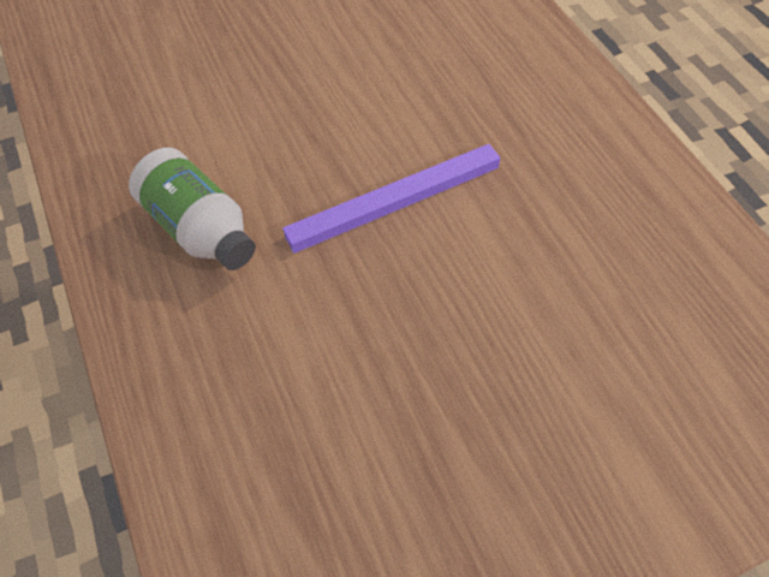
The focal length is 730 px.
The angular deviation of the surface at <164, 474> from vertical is 90 deg.
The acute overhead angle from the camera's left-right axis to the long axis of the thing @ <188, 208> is 46 deg.
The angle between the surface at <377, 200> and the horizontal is 1 deg.
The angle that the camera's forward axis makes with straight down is 32 deg.
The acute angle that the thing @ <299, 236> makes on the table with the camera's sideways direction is 27 deg.
